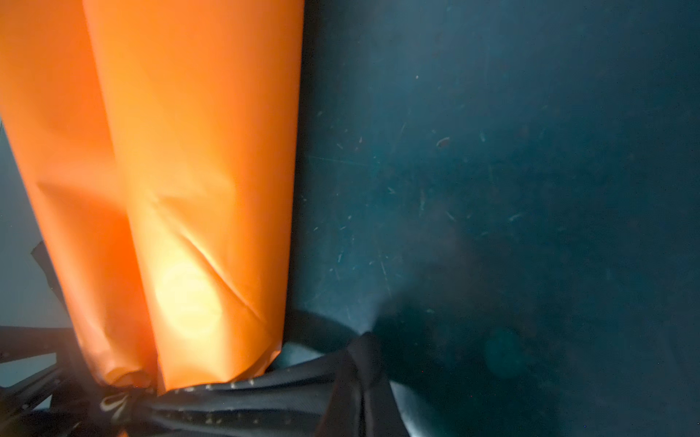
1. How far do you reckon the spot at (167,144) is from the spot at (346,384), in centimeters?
9.7
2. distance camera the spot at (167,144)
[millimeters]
88
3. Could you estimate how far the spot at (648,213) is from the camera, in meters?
0.073
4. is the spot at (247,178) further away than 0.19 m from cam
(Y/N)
N.
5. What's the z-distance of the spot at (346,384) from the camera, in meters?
0.072
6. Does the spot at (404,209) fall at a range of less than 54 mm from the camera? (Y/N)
N.
